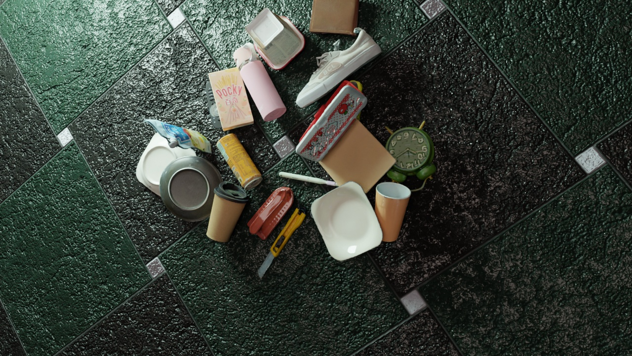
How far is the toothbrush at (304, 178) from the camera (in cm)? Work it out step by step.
Edges: (278, 173), (337, 184)
Physical span parallel to the image plane ≈ 15.2 cm
Span in pixels = √((337 - 278)² + (184 - 173)²) = 60 px
Focal length ≈ 450 px
Depth = focal length · physical span / span in pixels = 450 · 15.2 / 60 = 114.0 cm
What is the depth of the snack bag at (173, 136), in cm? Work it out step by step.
Edges: (143, 121), (207, 139)
Physical span parallel to the image plane ≈ 16.9 cm
Span in pixels = √((207 - 143)² + (139 - 121)²) = 66 px
Depth = focal length · physical span / span in pixels = 450 · 16.9 / 66 = 115.2 cm
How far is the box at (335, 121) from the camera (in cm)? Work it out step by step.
Edges: (357, 88), (302, 157)
Physical span parallel to the image plane ≈ 20.7 cm
Span in pixels = √((357 - 302)² + (157 - 88)²) = 88 px
Depth = focal length · physical span / span in pixels = 450 · 20.7 / 88 = 105.9 cm
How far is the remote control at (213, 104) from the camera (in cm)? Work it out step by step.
Edges: (206, 81), (218, 128)
Physical span parallel to the image plane ≈ 13.1 cm
Span in pixels = √((218 - 206)² + (128 - 81)²) = 49 px
Depth = focal length · physical span / span in pixels = 450 · 13.1 / 49 = 120.3 cm
